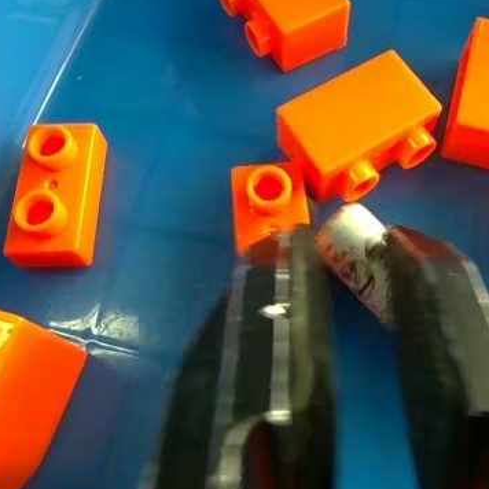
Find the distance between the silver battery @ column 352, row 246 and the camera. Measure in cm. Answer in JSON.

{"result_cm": 10.3}

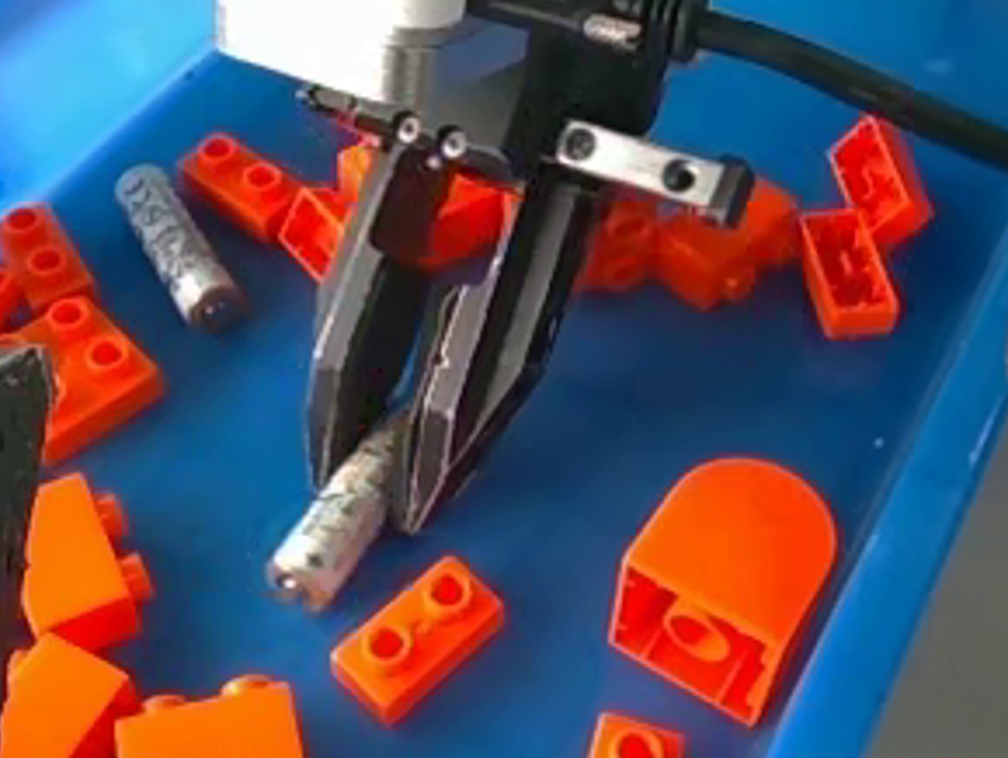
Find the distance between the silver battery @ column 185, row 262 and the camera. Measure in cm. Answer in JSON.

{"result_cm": 29.0}

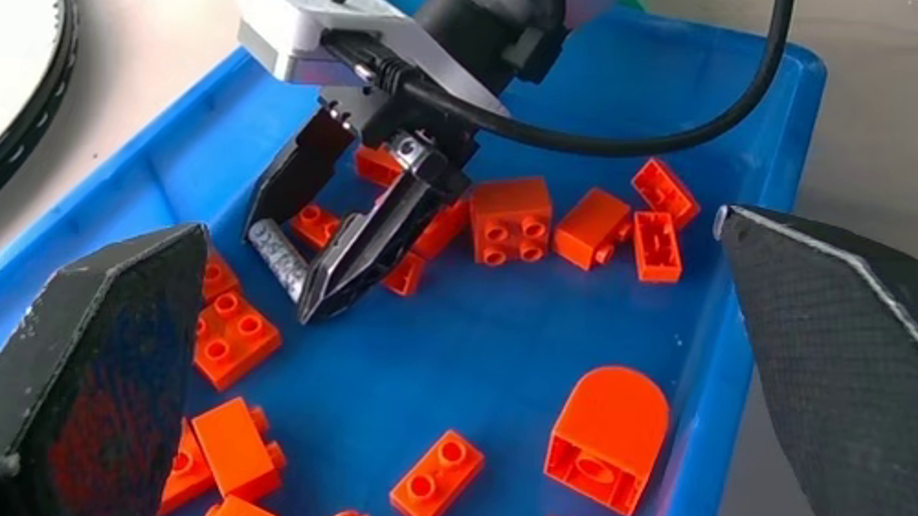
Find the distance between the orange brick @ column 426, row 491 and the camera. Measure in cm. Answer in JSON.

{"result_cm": 22.1}

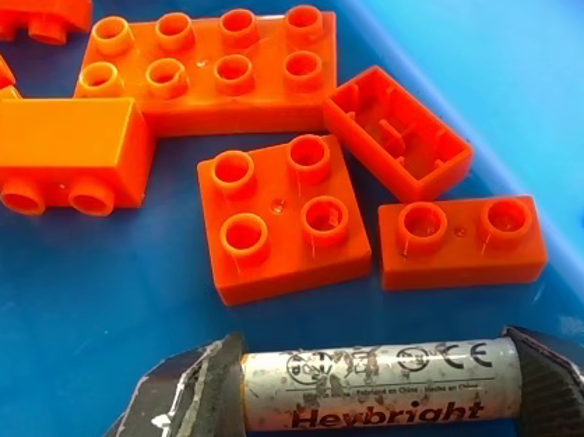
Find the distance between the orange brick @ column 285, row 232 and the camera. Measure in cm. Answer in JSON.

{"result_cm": 10.8}

